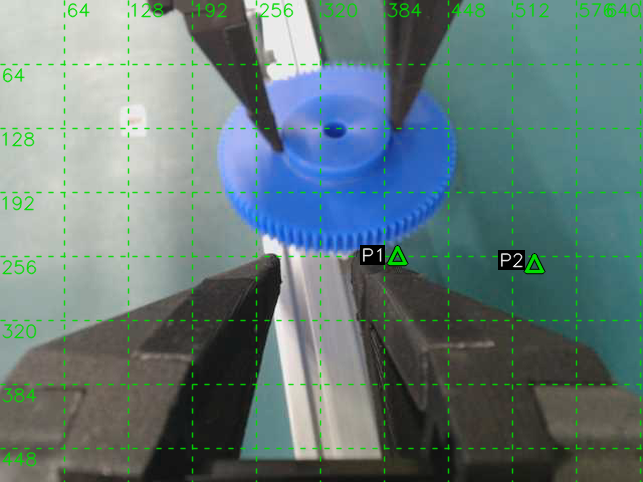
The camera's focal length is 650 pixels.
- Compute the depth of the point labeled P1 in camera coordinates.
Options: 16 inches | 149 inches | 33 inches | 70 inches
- 16 inches
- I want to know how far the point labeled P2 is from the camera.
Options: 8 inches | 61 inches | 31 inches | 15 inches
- 15 inches
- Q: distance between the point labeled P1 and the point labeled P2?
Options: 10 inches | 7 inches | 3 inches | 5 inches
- 3 inches
